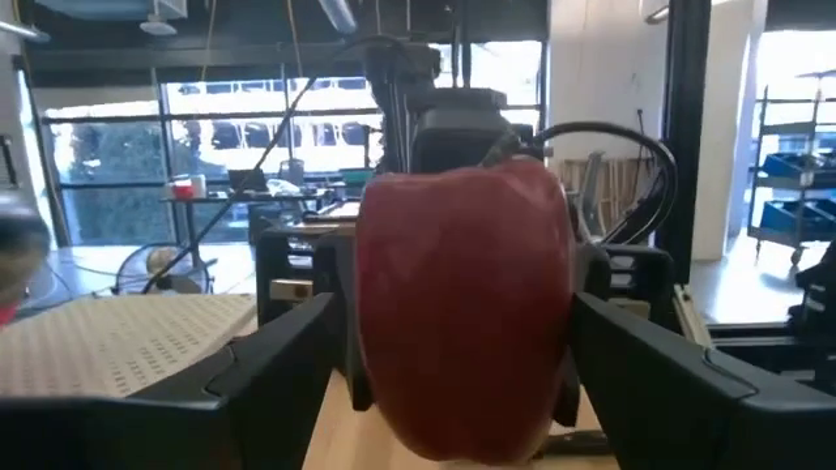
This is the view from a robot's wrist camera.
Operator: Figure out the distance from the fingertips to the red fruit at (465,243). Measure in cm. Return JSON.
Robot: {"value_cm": 2.1}
